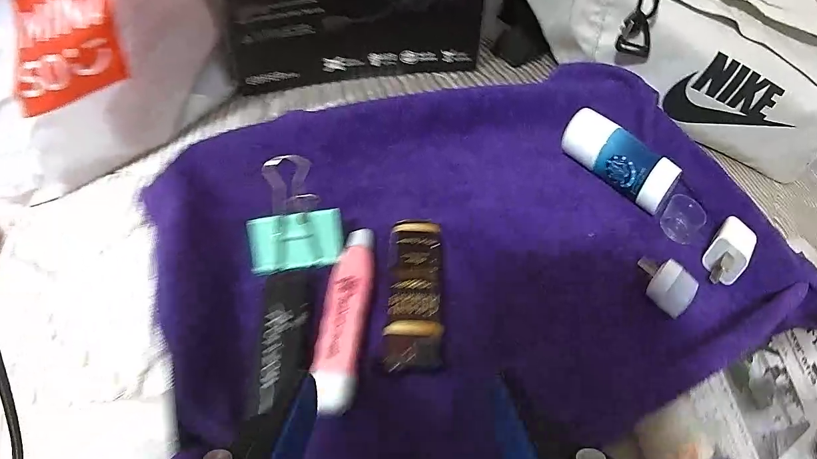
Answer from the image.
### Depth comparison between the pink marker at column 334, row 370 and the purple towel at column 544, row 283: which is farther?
The purple towel

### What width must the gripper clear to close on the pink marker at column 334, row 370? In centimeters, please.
About 1.8 centimeters

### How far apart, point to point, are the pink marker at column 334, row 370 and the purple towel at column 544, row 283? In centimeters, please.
About 10.9 centimeters

